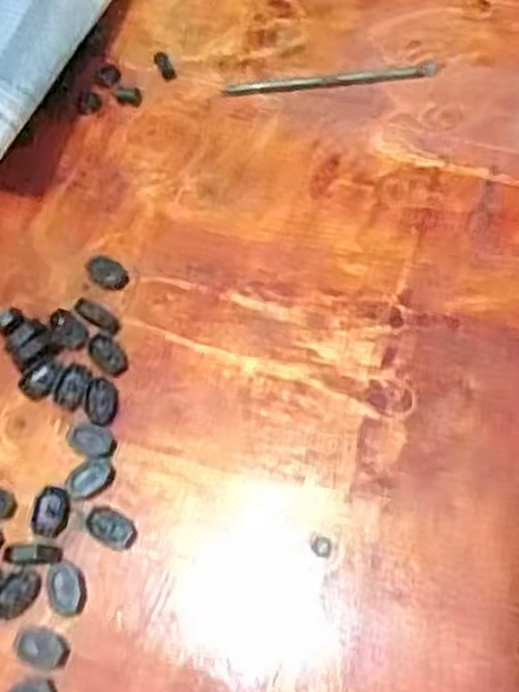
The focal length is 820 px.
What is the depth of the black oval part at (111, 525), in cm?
35.5
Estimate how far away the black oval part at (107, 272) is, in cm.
41.3
